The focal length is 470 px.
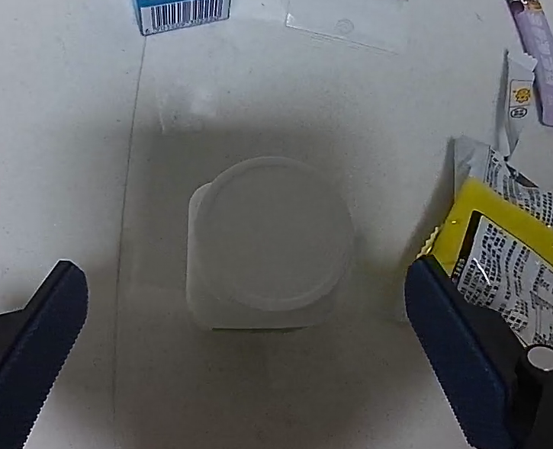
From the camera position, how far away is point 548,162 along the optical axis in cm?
20.2

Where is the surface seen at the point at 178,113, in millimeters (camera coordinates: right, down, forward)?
(-39, -44, 182)

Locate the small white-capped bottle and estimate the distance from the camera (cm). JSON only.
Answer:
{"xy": [269, 246], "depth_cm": 10.4}

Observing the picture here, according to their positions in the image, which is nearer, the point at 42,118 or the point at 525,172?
the point at 42,118

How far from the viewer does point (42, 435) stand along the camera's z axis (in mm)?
142

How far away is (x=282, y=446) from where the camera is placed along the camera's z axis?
15.4cm

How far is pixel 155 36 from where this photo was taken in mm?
190

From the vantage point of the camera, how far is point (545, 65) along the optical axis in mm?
213

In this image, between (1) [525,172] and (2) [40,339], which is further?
(1) [525,172]

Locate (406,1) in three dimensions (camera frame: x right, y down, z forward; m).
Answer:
(0.069, -0.113, 0.217)

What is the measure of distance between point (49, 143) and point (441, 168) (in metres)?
0.163

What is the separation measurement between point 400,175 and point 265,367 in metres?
0.092

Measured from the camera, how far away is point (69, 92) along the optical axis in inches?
6.97

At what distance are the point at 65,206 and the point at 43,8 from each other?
0.103m

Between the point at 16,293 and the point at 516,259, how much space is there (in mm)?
185

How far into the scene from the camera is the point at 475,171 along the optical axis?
168 millimetres

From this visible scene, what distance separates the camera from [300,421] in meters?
0.157

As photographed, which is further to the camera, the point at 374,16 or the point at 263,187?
the point at 374,16
